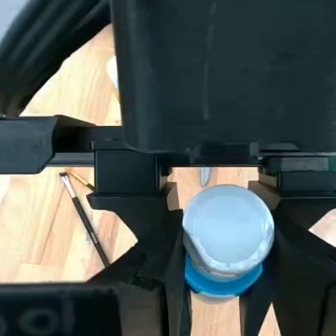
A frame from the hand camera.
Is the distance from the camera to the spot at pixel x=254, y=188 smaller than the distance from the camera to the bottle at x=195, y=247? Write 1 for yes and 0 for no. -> 0
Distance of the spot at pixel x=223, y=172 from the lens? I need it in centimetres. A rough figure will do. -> 31cm.
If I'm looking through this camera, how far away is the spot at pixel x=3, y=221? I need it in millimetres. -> 330mm.
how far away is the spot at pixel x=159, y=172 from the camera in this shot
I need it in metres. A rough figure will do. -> 0.11m.
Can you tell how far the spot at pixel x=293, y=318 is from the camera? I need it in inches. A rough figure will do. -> 3in.
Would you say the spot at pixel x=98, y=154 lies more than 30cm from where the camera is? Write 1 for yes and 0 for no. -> 0
